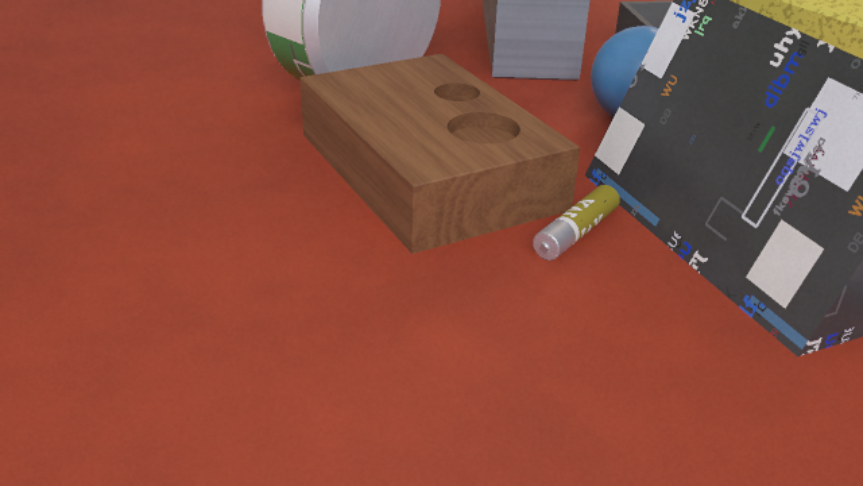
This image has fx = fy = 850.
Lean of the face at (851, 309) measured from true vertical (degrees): 0
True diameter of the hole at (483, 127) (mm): 27
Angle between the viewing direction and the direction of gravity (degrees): 57
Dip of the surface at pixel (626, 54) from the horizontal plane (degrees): 48
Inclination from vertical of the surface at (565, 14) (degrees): 0
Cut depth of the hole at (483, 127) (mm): 6
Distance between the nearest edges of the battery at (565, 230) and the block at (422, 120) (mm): 4
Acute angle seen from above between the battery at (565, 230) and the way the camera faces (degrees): 37
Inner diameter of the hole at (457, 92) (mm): 19
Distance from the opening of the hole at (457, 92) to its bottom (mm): 6
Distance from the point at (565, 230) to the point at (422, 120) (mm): 70
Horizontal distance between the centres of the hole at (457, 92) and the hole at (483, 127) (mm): 34
